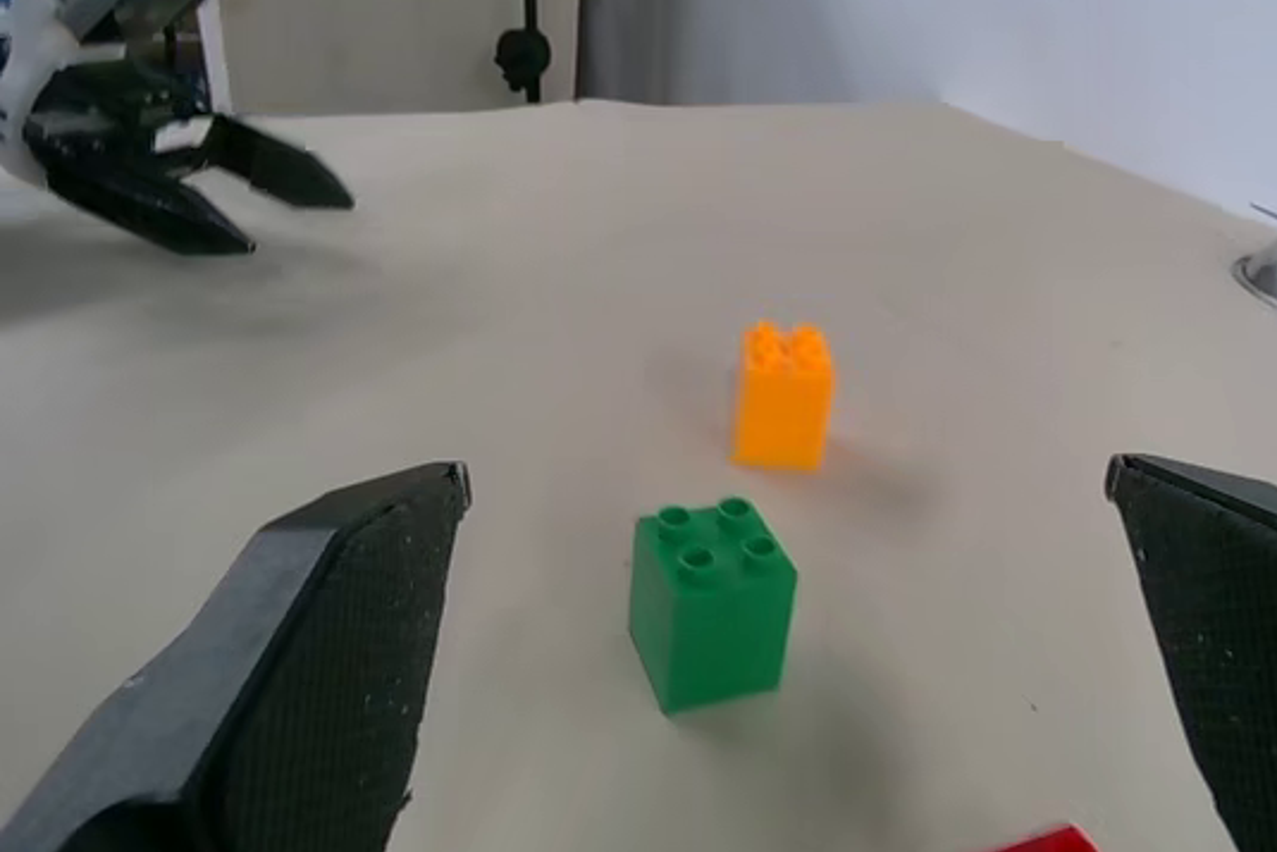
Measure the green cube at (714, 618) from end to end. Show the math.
Physical span ≈ 4.8 cm
Edges: (701, 508), (725, 700)
Span in the image = sqrt((725 - 701)^2 + (700 - 508)^2) = 193 px
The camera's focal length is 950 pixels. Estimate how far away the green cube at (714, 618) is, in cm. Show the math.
Depth = focal length * physical span / span in the image = 950 * 4.8 / 193 = 23.6 cm
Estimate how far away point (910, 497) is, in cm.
33.3
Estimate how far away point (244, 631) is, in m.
0.07
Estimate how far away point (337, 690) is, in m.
0.07
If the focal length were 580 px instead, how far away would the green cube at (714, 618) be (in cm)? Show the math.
Depth = focal length * physical span / span in the image = 580 * 4.8 / 193 = 14.4 cm
